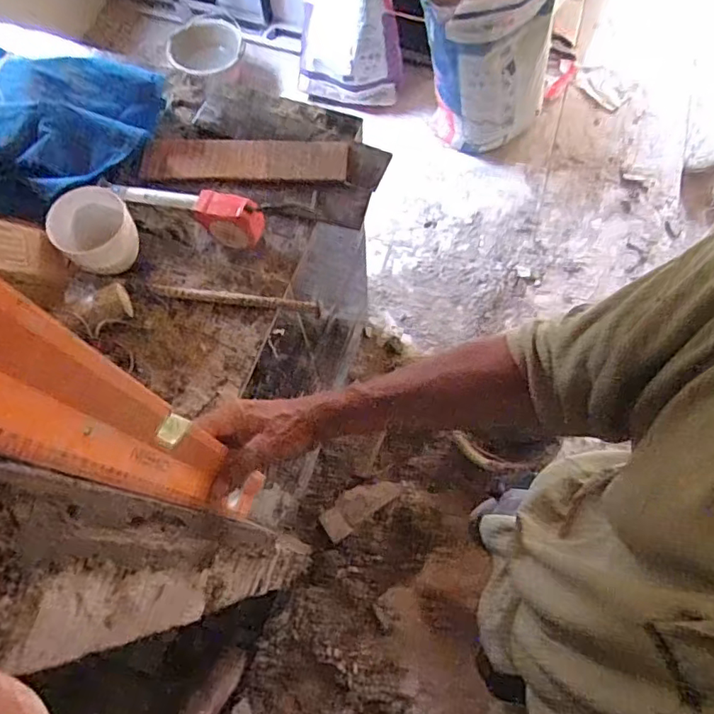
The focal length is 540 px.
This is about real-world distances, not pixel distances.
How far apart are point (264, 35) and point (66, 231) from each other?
61.72 inches

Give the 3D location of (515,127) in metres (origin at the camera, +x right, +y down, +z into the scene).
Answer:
(0.492, -0.713, 1.681)

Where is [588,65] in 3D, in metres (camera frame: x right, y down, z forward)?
(0.850, -1.072, 1.988)

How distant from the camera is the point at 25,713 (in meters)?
0.149

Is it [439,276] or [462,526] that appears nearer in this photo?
[462,526]

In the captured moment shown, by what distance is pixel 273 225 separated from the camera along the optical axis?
0.743 metres

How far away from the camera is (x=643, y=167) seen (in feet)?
5.796

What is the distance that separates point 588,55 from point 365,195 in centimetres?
173.1

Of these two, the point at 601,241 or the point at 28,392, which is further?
the point at 601,241

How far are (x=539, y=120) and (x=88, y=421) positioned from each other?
1842 mm

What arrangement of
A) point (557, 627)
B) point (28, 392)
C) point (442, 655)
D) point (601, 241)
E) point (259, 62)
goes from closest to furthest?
point (28, 392) < point (557, 627) < point (442, 655) < point (601, 241) < point (259, 62)

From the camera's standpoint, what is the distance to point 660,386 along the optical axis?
12.16 inches

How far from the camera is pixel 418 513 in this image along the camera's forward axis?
4.404 feet

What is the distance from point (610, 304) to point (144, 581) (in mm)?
375

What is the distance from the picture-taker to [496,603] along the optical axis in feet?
1.900

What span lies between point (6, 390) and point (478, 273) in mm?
1477

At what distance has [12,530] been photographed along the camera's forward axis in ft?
0.732

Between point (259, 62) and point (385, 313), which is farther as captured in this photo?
point (259, 62)

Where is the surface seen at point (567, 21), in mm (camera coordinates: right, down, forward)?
(767, -1220, 1966)

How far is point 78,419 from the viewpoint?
268 millimetres

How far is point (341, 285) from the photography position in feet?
5.062

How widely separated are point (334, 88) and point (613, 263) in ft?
3.374

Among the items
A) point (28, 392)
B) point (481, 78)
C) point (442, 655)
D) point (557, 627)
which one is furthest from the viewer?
point (481, 78)
